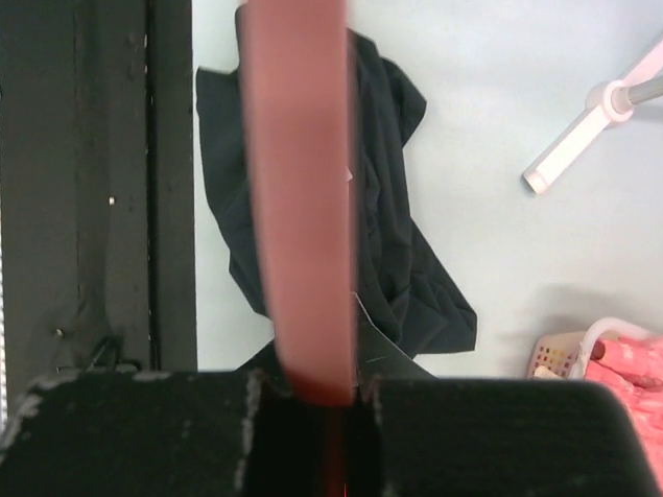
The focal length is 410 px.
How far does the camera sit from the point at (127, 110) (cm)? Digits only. 38.7
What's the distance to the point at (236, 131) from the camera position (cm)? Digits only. 37.1
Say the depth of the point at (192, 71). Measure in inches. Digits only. 16.0
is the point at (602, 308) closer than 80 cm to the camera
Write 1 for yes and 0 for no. 1
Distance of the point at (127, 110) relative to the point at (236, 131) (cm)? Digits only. 11.1
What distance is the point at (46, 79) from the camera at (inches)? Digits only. 14.4
